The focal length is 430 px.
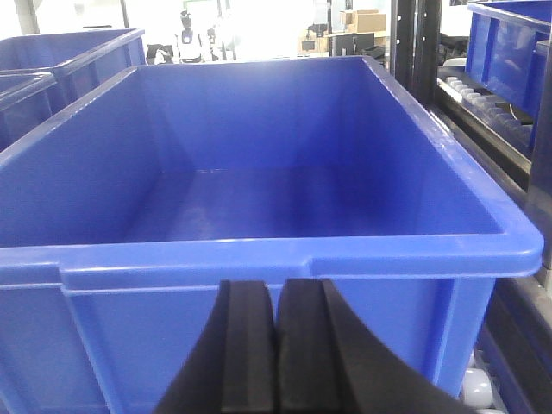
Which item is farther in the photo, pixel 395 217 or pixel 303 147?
pixel 303 147

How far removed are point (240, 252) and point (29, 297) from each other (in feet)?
0.404

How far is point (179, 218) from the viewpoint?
21.57 inches

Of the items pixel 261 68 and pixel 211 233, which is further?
pixel 261 68

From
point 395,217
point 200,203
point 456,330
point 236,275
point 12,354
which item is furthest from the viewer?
point 200,203

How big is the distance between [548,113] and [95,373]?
40.9 centimetres

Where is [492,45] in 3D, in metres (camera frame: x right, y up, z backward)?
(0.475, 0.325, -0.941)

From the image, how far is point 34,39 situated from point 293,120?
75.8 centimetres

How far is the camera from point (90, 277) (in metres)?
0.214

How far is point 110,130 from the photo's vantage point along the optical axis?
0.496 m

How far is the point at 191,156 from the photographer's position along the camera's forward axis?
26.22 inches

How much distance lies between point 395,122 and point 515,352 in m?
0.231

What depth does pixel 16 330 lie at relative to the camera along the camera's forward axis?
0.256 meters

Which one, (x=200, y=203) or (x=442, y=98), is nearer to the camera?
(x=200, y=203)

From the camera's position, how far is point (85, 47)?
103.2 centimetres

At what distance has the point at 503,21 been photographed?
870 mm

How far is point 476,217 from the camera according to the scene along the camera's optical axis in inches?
9.66

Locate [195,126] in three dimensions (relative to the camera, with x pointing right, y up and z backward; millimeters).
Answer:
(-122, 102, -650)

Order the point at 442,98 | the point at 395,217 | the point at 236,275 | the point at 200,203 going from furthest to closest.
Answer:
the point at 442,98 → the point at 200,203 → the point at 395,217 → the point at 236,275

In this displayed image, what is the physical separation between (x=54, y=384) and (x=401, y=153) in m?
0.332

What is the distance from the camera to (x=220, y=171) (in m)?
0.666

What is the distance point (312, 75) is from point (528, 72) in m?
0.450

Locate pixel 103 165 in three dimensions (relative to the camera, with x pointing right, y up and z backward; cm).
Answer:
(-18.7, 3.1, -47.0)
